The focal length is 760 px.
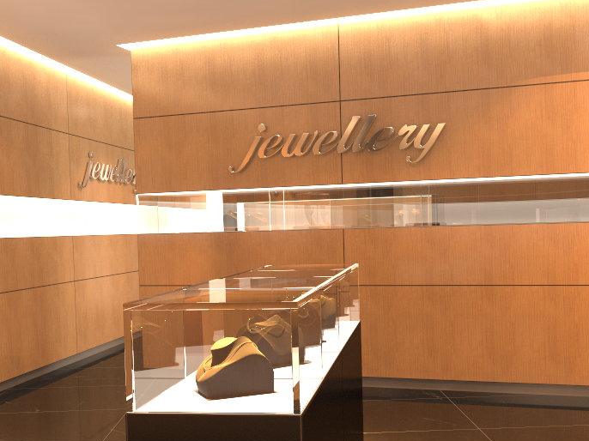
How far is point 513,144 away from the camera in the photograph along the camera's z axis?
6.40 metres

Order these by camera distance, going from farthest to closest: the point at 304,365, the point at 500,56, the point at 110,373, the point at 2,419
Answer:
the point at 110,373 → the point at 500,56 → the point at 2,419 → the point at 304,365

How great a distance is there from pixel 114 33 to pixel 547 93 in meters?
3.91

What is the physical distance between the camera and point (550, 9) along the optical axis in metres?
6.30

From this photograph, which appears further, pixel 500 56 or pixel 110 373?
pixel 110 373

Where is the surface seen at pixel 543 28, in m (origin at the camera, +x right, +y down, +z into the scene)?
(2.05, -1.57, 6.32)

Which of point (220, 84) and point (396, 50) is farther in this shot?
point (220, 84)

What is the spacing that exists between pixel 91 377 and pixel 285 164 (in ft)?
9.79

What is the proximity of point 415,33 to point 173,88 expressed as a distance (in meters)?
2.39

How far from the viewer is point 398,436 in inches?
205

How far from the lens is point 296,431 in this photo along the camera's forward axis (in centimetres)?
247

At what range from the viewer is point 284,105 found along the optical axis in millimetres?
7096

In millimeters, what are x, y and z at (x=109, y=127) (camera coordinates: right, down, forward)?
(-2360, -1184, 9815)

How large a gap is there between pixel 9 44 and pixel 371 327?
4410 mm

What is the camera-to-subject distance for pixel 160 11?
6.49m

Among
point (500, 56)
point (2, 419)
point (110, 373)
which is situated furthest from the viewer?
point (110, 373)

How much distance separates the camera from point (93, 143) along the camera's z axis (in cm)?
931

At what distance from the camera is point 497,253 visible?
21.1 ft

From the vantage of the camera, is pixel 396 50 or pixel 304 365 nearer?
pixel 304 365

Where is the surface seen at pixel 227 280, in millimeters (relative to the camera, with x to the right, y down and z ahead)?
(-318, 286, 3639)

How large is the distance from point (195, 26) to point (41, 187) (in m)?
2.46

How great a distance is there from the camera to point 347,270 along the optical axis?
165 inches

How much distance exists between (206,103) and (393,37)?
6.18 ft
